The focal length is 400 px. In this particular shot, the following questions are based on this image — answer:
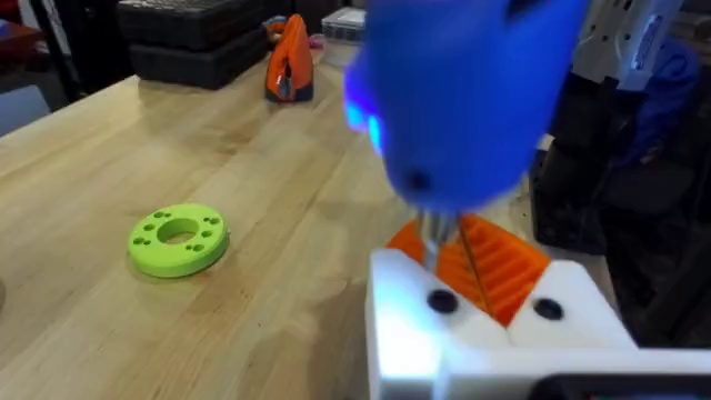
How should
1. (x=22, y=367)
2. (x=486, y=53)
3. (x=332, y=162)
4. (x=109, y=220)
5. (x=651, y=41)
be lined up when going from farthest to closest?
1. (x=332, y=162)
2. (x=109, y=220)
3. (x=651, y=41)
4. (x=22, y=367)
5. (x=486, y=53)

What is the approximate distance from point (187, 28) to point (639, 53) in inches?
24.27

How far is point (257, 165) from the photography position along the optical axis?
525 millimetres

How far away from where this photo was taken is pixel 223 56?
0.700 metres

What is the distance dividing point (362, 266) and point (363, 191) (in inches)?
4.88

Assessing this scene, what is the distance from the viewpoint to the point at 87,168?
50.0 centimetres

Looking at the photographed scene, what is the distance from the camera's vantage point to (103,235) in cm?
40.7

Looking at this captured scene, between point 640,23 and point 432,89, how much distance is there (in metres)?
0.359

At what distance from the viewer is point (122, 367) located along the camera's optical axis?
0.977 ft

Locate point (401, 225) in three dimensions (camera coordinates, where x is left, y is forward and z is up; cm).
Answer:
(-5.4, 44.2, -2.3)

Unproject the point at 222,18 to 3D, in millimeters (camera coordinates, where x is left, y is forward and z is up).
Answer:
(220, 688, 316)

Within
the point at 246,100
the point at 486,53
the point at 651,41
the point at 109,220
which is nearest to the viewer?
the point at 486,53

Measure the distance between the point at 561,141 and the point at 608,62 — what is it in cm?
9.4

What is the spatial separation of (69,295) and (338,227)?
0.249 m

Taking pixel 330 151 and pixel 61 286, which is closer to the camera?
pixel 61 286

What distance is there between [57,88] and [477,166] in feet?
9.365

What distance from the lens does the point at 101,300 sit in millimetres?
344

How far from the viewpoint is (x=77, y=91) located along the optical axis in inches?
84.00

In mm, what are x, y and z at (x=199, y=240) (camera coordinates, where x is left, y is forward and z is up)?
(143, 379, -34)

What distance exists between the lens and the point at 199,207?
417 mm

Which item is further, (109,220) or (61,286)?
(109,220)

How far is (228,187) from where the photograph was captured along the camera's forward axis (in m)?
0.484

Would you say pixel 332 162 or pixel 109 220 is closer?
pixel 109 220
